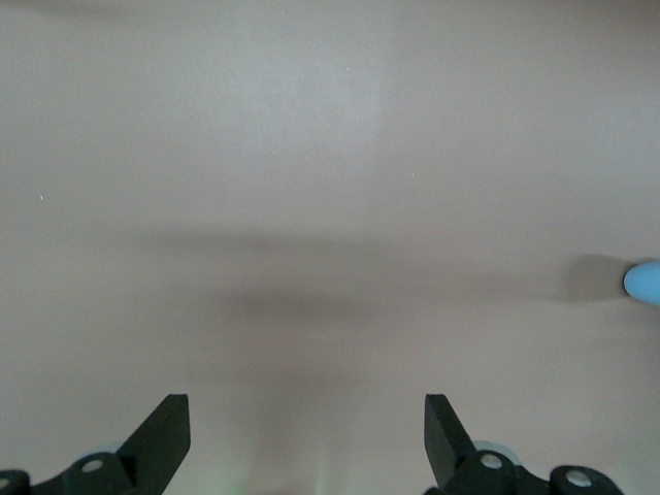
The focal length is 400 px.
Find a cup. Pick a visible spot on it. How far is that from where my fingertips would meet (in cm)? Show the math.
Where the fingertips would meet: pixel (308, 403), depth ≈ 16.4 cm
Cup: pixel (644, 279), depth ≈ 60.7 cm
Ahead = object depth - fingertip depth = 60.7 - 16.4 = 44.3 cm
Right of the fingertips ≈ 48.7 cm
Down from the fingertips ≈ -1.9 cm
Straight-line distance = sqrt(ahead^2 + right^2 + down^2) = sqrt(44.3^2 + 48.7^2 + (-1.9)^2) = 65.9 cm
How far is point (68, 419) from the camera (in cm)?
61.0
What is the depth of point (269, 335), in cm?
60.5
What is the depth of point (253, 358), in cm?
61.3
